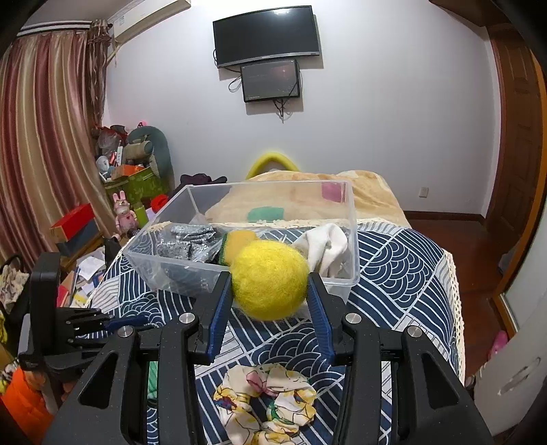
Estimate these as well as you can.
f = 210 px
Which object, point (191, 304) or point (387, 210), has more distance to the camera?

point (387, 210)

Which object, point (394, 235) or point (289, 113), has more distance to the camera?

point (289, 113)

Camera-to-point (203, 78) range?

129.0 cm

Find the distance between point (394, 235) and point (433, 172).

168.4 cm

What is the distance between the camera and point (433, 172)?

131.3 cm

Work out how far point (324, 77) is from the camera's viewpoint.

116.1 cm

